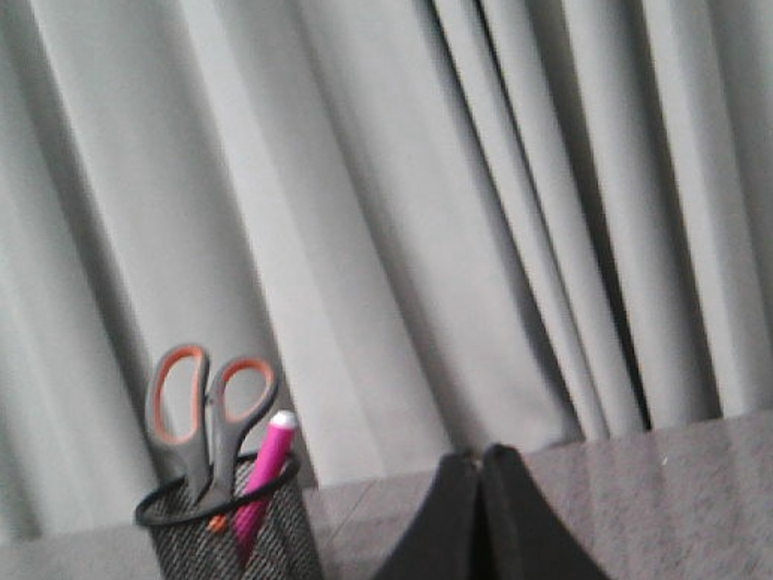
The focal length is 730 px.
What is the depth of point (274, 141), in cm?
60.0
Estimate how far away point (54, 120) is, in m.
0.671
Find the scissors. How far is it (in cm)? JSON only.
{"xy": [210, 485], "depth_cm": 43.5}
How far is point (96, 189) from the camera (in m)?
0.630
